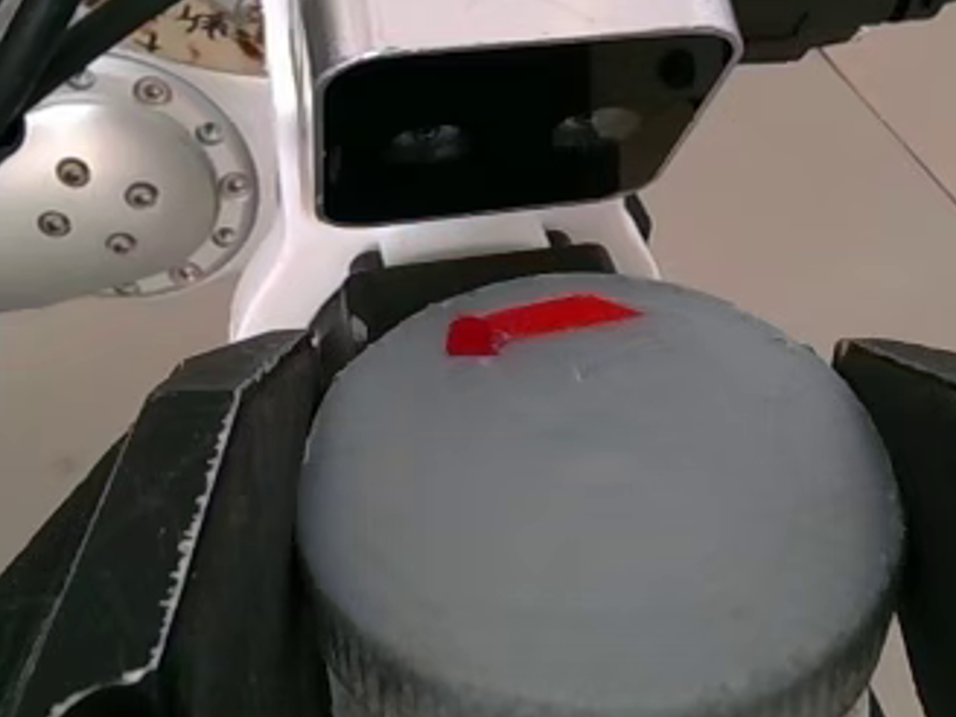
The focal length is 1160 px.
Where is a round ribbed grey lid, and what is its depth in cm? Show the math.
Location: (596, 526)
Edge pixels: (301, 540), (899, 540)
Apparent size = 899 − 301 = 598 px
True size ≈ 4.3 cm
Depth = focal length × true size / apparent size = 1160 × 4.3 / 598 = 8.3 cm
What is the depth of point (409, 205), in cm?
13.2
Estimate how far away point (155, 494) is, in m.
0.07
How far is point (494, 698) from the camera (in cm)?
7.4
